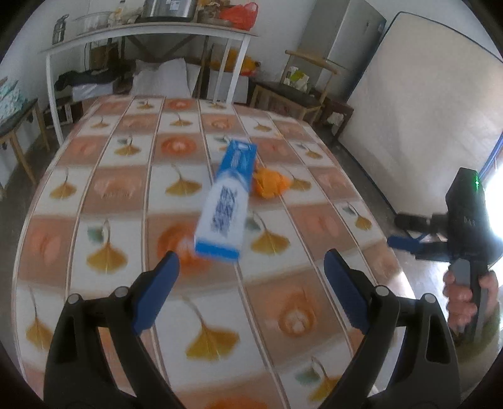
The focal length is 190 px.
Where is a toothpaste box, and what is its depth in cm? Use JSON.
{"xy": [220, 225], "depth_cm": 19.1}
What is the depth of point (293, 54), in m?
1.109
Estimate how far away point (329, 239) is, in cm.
26.2
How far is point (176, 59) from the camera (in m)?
1.041
